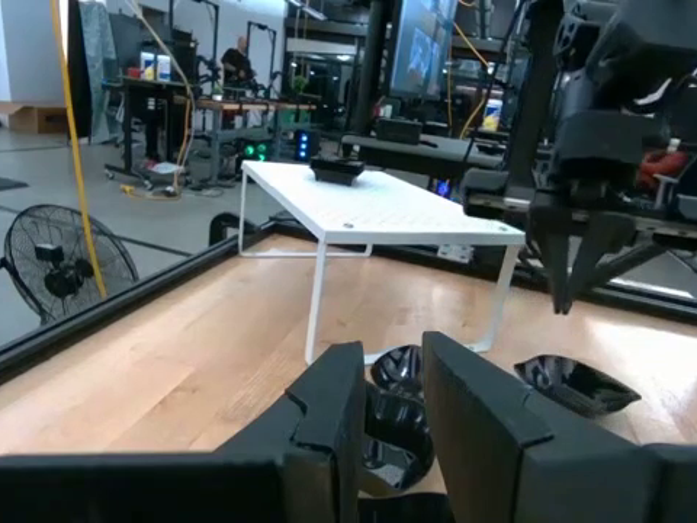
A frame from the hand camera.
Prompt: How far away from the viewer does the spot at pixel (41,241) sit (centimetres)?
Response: Approx. 161.8 cm

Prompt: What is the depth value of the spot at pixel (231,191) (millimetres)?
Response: Approx. 4433 mm

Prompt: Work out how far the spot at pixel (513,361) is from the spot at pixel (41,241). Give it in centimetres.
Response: Approx. 168.3 cm

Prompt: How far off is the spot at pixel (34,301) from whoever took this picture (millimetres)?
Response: Approx. 1718 mm

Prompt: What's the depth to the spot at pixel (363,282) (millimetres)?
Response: Approx. 659 mm

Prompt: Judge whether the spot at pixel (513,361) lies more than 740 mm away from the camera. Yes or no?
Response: No

